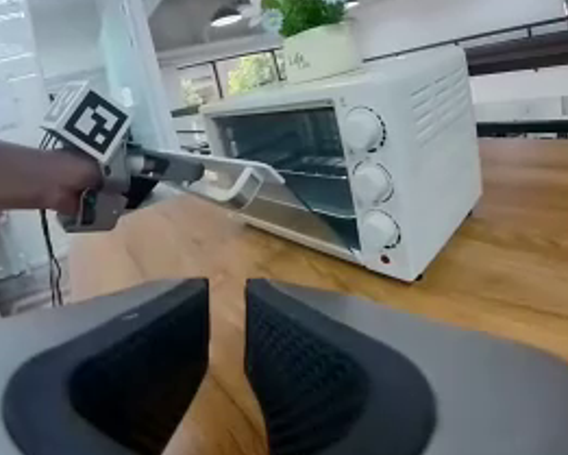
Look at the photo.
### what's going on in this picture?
someone is using a hand-held gripper with a black and white marker on it at the door handle of a white toaster oven on a wooden table, while another gripper's jaws show in the foreground.

### Tell me the distance between point (297, 205) and the oven near (379, 151).
22.7 cm.

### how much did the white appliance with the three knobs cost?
i can't tell its price from a photo.

### how far away is point (20, 103) from the camera in this shot
210.1 cm.

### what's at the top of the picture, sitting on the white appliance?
a green plant in a pale pot

